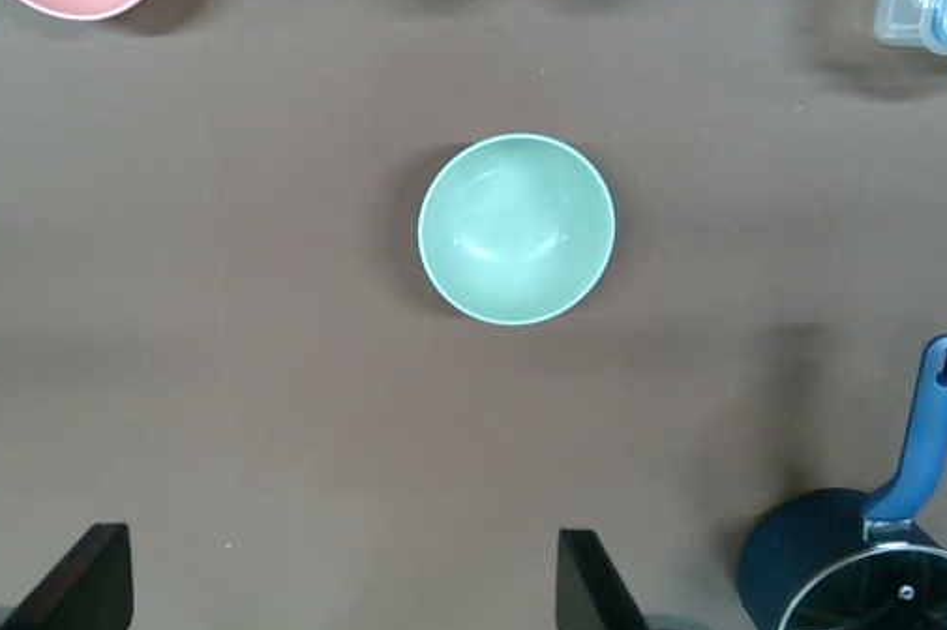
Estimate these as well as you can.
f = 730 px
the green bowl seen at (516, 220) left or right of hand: right
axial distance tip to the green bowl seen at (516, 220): 15.4 in
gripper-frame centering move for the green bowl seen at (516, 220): 4.1 in right and 2.4 in up
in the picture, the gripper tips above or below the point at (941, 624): above
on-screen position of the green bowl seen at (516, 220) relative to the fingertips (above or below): above
